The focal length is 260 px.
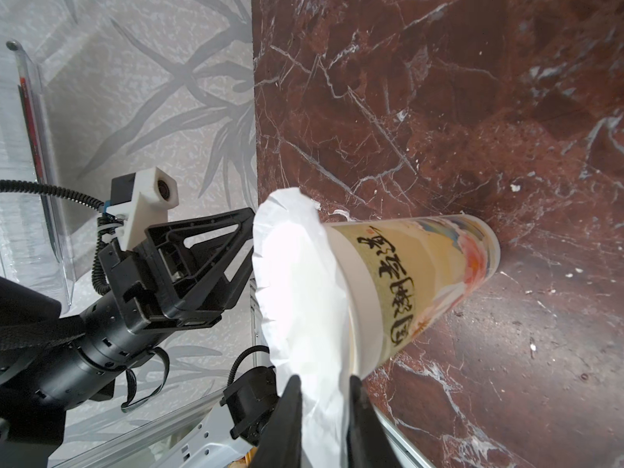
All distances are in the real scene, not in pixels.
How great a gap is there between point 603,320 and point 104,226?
39.0 cm

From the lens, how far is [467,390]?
0.794ft

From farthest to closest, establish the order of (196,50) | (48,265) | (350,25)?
1. (196,50)
2. (48,265)
3. (350,25)

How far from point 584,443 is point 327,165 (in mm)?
345

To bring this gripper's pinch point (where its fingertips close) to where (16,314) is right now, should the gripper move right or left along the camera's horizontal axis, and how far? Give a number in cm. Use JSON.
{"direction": "left", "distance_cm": 19.2}

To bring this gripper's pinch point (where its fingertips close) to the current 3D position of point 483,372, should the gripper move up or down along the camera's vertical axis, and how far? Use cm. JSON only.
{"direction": "down", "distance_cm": 6.4}

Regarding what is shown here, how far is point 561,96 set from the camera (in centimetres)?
16.4

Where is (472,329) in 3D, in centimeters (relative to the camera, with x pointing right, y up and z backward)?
(14.5, -8.1, -23.1)

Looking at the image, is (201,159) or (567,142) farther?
(201,159)

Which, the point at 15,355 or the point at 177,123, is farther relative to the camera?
the point at 177,123

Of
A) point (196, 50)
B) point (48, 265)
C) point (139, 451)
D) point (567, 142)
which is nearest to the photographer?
point (567, 142)

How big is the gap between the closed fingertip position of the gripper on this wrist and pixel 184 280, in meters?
0.136

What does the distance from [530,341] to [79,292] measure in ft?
2.244

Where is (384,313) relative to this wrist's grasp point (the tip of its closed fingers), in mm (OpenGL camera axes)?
(26, 20, -15)

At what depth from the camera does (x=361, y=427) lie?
0.223 ft

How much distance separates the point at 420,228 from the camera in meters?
0.157

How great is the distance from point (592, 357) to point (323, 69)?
1.241 ft

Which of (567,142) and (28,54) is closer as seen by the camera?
(567,142)

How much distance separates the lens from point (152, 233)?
203 millimetres

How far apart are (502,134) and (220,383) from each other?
0.805 m

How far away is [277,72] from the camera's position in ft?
1.476

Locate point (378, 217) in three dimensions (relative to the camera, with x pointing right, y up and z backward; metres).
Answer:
(0.079, 0.018, -0.306)

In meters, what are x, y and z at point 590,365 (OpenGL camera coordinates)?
(0.187, -0.082, -0.168)

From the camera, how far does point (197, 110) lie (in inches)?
21.57

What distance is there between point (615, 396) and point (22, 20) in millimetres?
767

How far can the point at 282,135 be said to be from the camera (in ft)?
1.528

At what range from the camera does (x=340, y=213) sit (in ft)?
1.188
